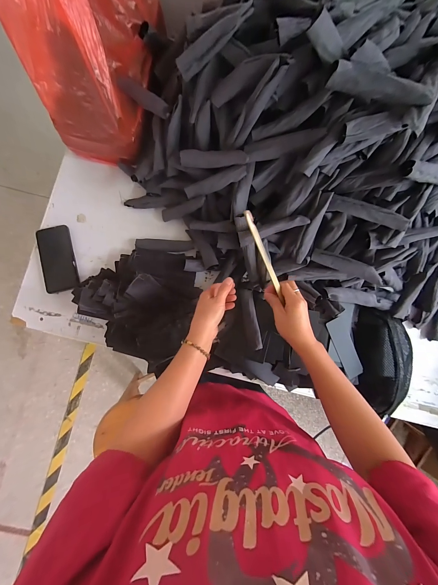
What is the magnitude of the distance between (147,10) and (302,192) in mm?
515

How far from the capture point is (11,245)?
1.31 meters

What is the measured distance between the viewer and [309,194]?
46.8 cm

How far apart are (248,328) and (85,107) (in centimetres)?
59.7

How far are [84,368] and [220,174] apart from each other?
1.31 meters

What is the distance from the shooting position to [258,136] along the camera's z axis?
452mm

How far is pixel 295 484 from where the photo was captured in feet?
0.79

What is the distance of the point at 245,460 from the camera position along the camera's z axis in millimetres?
271

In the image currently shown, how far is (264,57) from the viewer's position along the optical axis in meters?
0.39

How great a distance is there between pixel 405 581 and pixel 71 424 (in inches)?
61.99

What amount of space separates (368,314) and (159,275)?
0.56 m

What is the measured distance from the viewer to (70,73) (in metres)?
0.45

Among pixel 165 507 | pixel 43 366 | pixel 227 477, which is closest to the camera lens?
pixel 165 507

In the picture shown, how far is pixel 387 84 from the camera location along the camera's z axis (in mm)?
346

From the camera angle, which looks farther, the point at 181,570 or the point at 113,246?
the point at 113,246

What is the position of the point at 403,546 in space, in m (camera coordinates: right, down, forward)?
(0.158, 0.218, 0.202)

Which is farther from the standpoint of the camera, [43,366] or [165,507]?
[43,366]

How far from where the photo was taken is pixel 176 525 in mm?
204

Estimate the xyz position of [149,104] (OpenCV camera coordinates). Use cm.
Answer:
(-14.8, -40.3, 50.6)

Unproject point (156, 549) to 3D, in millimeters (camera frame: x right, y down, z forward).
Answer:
(-50, 205, 188)

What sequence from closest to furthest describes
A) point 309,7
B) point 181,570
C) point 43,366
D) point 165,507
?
point 181,570, point 165,507, point 309,7, point 43,366

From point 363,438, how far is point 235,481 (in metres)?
0.25

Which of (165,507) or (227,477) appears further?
(227,477)
